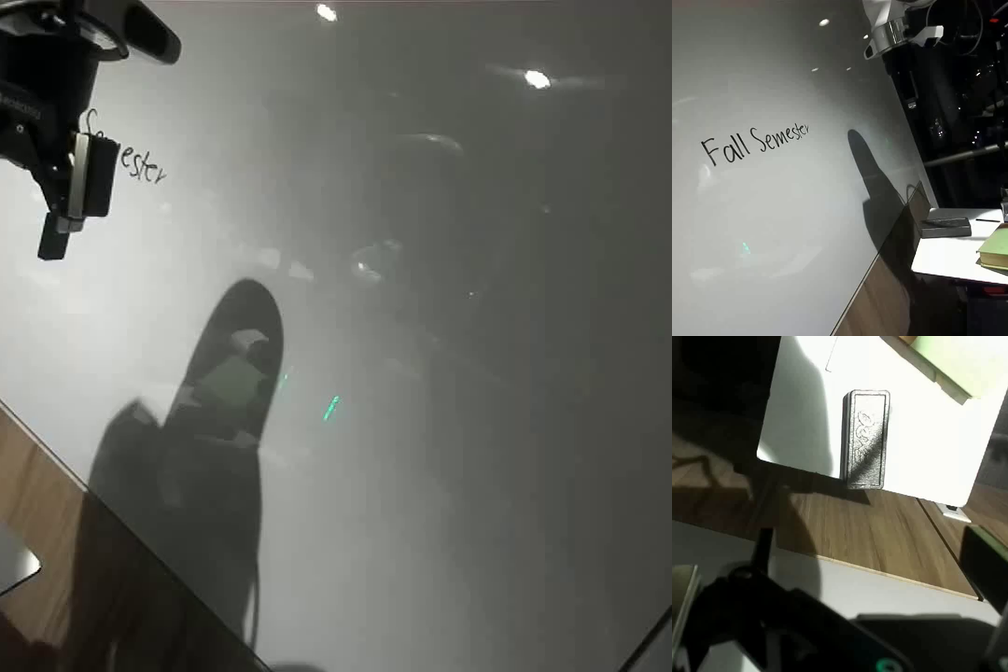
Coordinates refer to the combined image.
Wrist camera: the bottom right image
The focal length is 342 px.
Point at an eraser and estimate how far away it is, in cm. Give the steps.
Pixel: (866, 440)
Opposite edges: (862, 489), (866, 389)
Size in the image = √((866 - 862)² + (489 - 389)²) = 100 px
Real size ≈ 13.0 cm
Distance = focal length × real size / size in the image = 342 × 13.0 / 100 = 44.5 cm
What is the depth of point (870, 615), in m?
0.512
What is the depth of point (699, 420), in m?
1.192
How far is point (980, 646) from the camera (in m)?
0.081
